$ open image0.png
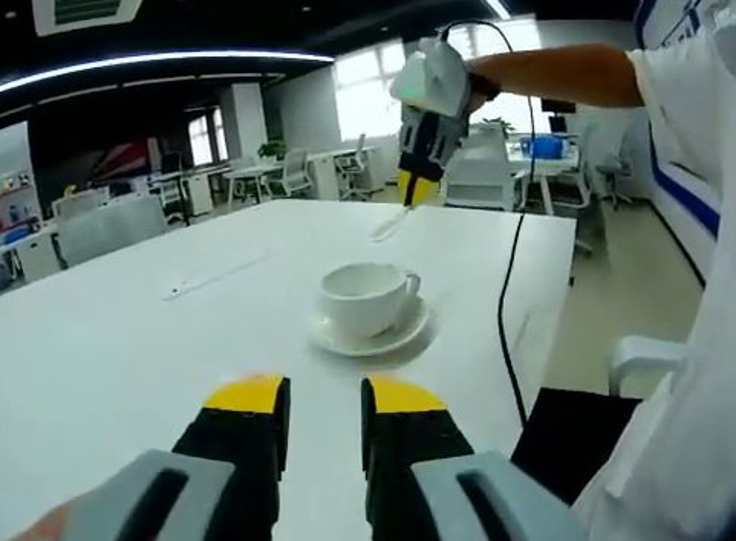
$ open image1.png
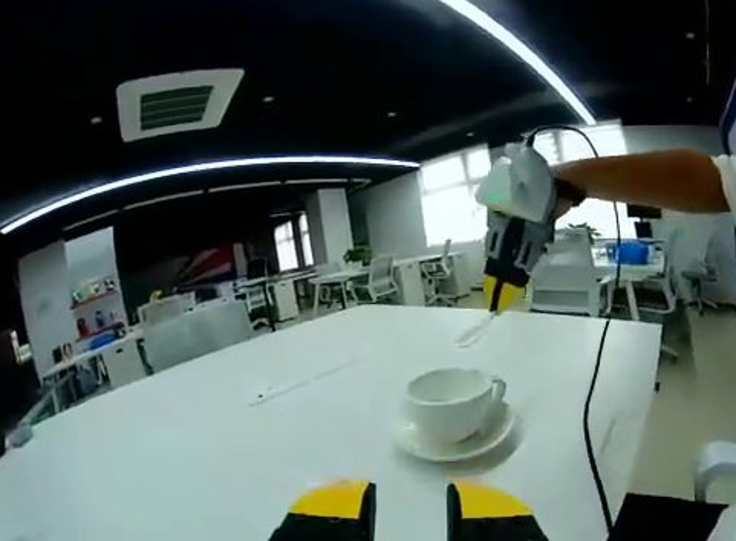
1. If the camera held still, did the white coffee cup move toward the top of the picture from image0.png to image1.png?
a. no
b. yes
a
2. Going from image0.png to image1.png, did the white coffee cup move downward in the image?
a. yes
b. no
a
